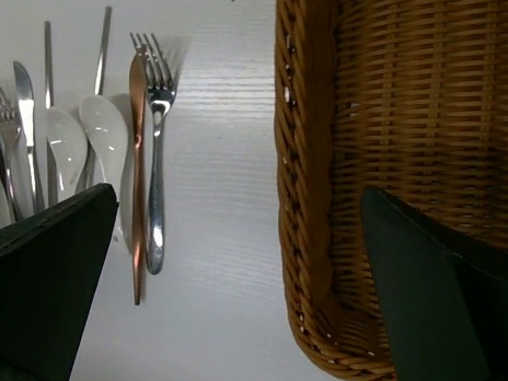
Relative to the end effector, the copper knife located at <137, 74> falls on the left.
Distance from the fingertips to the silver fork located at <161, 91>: 198 millimetres.
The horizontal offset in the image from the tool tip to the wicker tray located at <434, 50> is 112 millimetres to the right.
